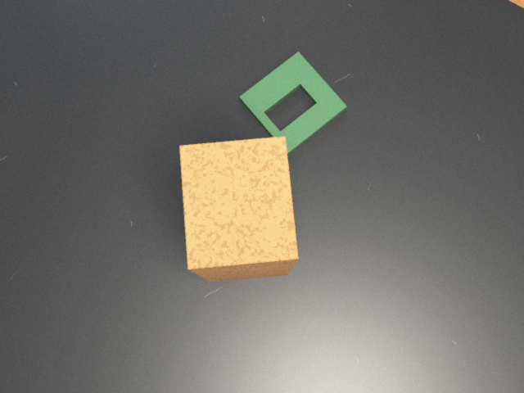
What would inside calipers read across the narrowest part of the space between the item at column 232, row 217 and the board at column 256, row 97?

about 37 millimetres

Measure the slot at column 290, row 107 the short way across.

about 27 millimetres

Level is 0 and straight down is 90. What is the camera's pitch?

about 79 deg

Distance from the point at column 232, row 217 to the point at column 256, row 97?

about 236 millimetres

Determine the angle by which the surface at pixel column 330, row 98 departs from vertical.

about 90 deg

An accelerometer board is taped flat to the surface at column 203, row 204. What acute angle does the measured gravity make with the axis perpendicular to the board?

about 0 deg

